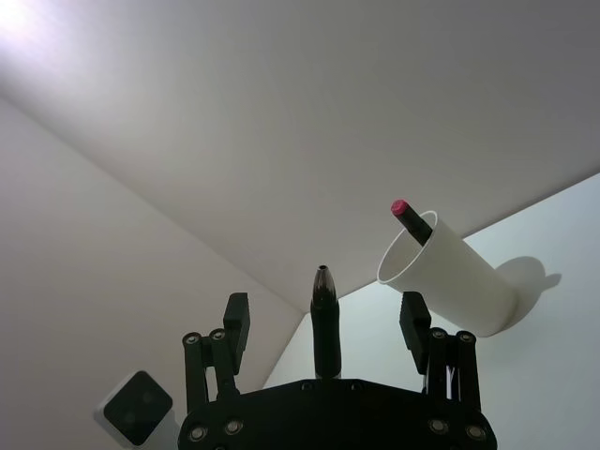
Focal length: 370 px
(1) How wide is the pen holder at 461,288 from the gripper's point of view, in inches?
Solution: About 2.7 inches
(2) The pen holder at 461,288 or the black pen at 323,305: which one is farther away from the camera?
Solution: The pen holder
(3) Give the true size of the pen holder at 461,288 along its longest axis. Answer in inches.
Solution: About 5.1 inches
